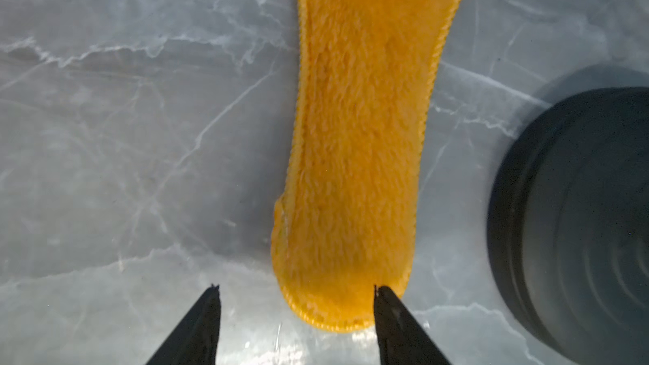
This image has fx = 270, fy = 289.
Still short of the black round stand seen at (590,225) after the jaws advance 1 centimetre straight ahead? Answer: yes
fingertips to the orange insole, full move in tool frame pls
(in centimetres) Answer: right: 2 centimetres, up: 6 centimetres, forward: 4 centimetres
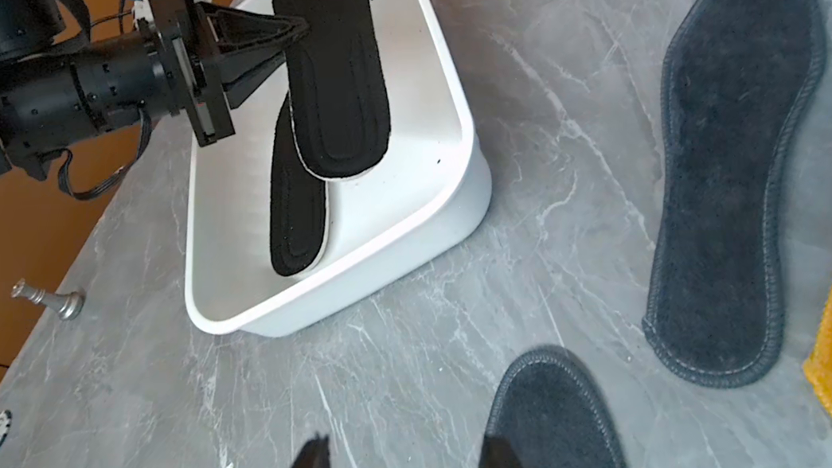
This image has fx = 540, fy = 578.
Still short of the shallow white plastic storage box seen at (471,190) after the jaws advance 54 centimetres straight ahead? Answer: no
